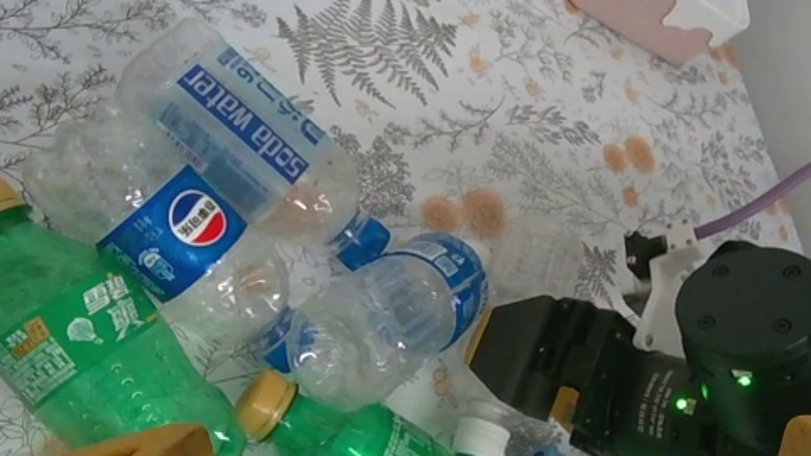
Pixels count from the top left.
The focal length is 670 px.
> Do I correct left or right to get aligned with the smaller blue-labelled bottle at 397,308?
Left, judging by the image.
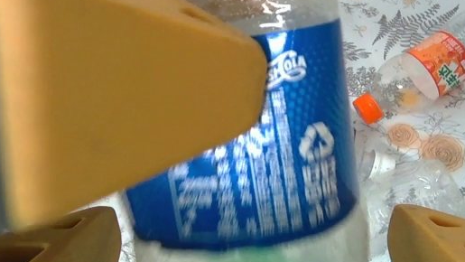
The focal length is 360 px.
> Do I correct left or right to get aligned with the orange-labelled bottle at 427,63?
Right, judging by the image.
